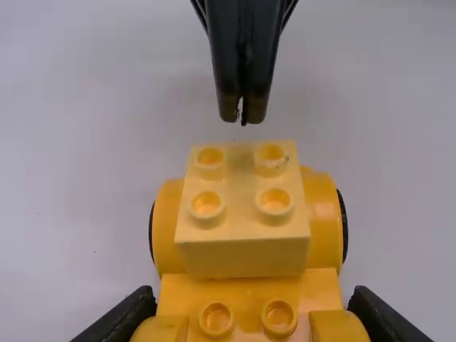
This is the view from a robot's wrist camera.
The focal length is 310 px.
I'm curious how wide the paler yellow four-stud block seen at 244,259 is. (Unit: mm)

That'd be about 32 mm.

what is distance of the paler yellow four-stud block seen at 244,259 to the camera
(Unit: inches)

3 in, roughly.

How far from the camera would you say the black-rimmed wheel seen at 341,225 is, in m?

The depth is 0.09 m.

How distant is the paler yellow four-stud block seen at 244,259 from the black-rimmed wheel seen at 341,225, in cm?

approx 3 cm

